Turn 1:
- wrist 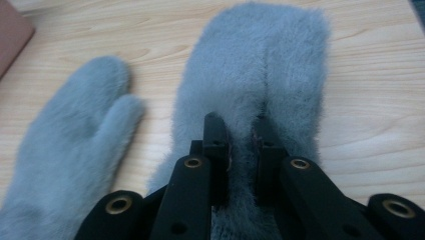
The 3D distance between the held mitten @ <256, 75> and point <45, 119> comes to 0.196 metres.
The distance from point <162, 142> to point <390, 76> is 0.202 metres.
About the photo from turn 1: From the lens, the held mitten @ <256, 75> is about 0.109 metres away.
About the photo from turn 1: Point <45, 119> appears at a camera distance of 0.197 metres.
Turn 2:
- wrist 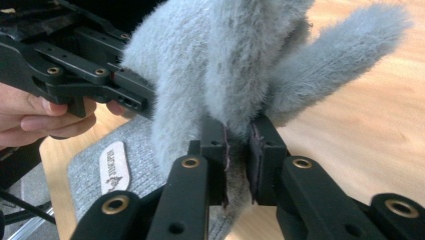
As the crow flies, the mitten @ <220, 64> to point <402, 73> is 0.278 metres.
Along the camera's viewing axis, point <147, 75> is 0.134 metres out.
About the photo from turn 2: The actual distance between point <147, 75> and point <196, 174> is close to 0.089 metres.
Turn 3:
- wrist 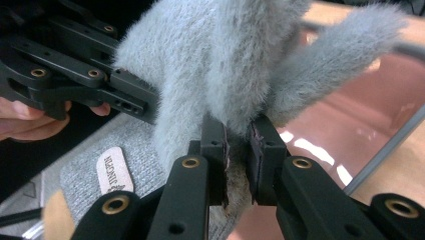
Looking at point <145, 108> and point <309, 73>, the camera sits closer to point <309, 73>.
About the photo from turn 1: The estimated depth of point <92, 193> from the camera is 0.166 metres.
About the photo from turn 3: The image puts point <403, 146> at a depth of 0.214 metres.
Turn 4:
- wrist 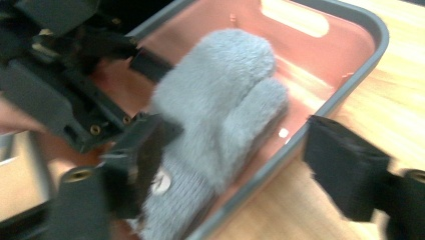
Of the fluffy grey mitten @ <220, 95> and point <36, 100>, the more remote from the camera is the fluffy grey mitten @ <220, 95>.
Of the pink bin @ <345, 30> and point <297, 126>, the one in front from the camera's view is the pink bin @ <345, 30>.
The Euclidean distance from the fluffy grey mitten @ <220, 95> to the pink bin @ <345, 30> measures 0.121 metres.
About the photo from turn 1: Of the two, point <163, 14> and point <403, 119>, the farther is point <163, 14>.
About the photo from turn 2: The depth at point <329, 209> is 0.050 metres.
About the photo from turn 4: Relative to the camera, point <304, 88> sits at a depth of 0.245 metres.
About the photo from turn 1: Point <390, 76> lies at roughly 0.179 metres from the camera.
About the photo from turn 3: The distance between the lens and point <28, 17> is 0.121 metres.
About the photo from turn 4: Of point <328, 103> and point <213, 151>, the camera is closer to point <328, 103>.
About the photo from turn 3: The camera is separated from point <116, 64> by 0.139 metres.
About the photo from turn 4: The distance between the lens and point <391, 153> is 0.194 metres.
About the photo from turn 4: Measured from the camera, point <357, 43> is 0.182 metres away.
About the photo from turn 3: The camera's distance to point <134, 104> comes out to 0.127 metres.
